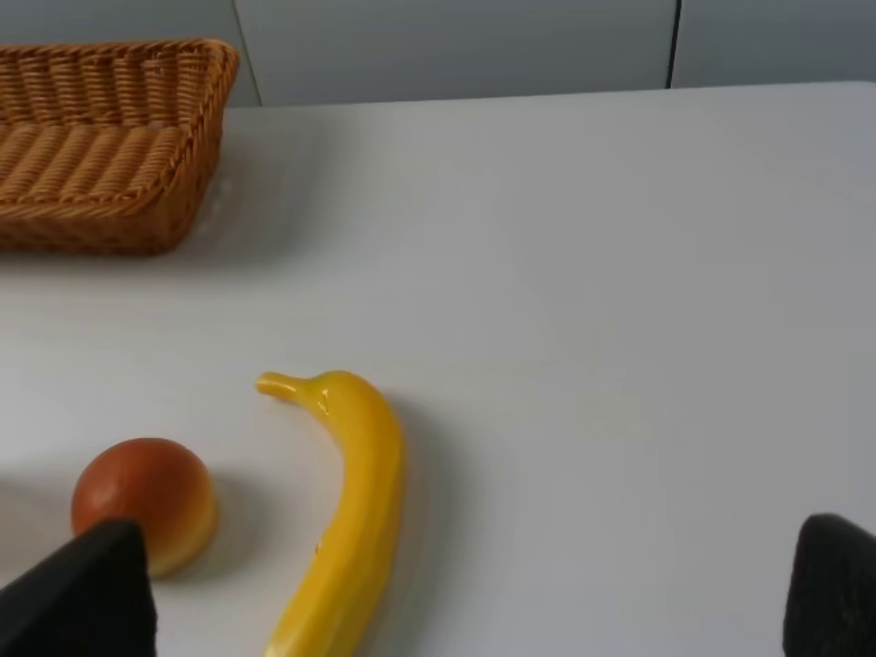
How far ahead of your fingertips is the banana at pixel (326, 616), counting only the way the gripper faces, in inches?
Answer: Roughly 7.2 in ahead of the tips.
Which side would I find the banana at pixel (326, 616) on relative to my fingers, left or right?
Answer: Left.
